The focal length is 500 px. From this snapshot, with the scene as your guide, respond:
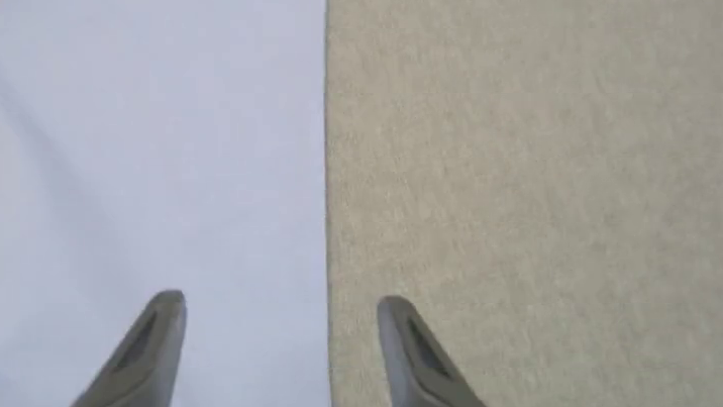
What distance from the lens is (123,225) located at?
0.202m

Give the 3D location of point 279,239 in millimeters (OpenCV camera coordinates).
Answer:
(-31, 14, 190)

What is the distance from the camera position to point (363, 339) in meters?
0.171

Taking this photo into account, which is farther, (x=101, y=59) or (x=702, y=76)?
(x=101, y=59)

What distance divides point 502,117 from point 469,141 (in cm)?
1.5

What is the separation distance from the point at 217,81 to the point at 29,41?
0.456ft

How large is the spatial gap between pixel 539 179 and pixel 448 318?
0.058m

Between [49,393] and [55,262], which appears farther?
[55,262]

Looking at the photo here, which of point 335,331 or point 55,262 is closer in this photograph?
point 335,331

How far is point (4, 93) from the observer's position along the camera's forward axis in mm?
255

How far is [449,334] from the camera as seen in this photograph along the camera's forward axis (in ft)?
0.551

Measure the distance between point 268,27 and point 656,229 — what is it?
17.8 centimetres

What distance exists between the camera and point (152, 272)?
0.626 ft

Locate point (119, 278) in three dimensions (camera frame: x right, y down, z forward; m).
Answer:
(-0.100, 0.030, 0.191)

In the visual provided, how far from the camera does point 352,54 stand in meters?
0.227

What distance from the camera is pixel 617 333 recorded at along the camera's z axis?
0.532 ft

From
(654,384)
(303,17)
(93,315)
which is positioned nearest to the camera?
(654,384)

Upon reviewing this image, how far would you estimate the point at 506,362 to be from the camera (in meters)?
0.163

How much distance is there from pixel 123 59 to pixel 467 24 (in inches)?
6.58

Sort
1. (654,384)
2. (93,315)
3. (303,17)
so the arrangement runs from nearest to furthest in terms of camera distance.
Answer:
(654,384) → (93,315) → (303,17)

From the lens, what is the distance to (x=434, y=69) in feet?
0.708

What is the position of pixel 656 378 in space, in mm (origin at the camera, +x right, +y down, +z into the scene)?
(84, 51, 155)

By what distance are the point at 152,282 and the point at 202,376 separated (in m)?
0.045
